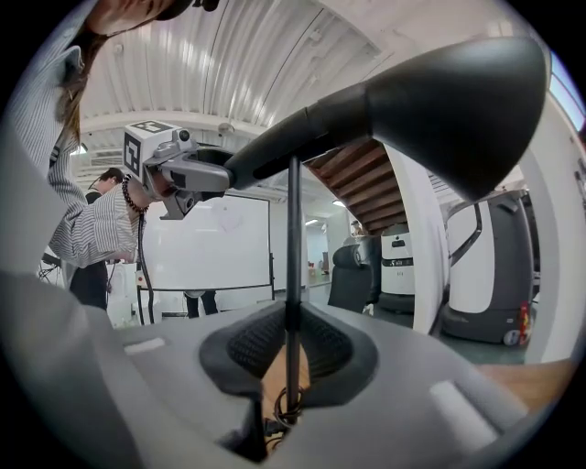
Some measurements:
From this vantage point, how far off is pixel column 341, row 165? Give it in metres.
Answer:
Around 2.11 m.
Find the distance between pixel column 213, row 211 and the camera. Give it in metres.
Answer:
Around 1.18 m.
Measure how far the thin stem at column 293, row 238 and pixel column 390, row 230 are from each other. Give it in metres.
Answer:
Around 1.89 m.
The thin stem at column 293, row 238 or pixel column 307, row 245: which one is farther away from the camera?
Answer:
Pixel column 307, row 245.
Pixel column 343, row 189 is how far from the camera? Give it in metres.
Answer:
Around 2.53 m.
